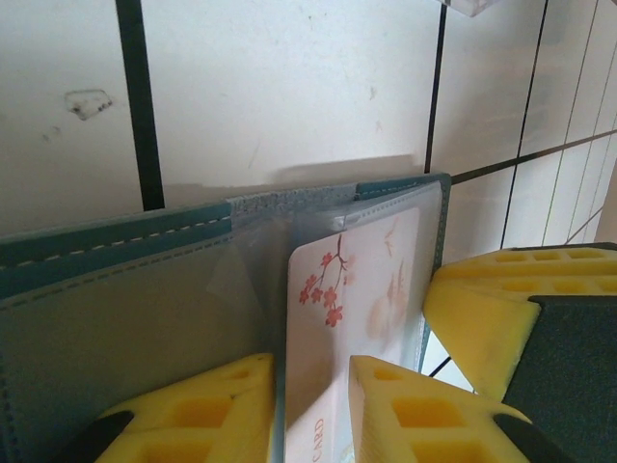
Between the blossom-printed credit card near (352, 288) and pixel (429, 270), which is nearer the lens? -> the blossom-printed credit card near (352, 288)
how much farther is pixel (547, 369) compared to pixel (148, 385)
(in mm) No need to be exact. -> 31mm
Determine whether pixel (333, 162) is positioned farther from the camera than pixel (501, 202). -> no
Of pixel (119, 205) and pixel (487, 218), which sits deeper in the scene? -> pixel (487, 218)
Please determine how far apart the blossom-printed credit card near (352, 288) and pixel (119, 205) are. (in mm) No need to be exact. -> 56mm
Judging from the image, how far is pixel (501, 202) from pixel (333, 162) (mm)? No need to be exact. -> 142mm
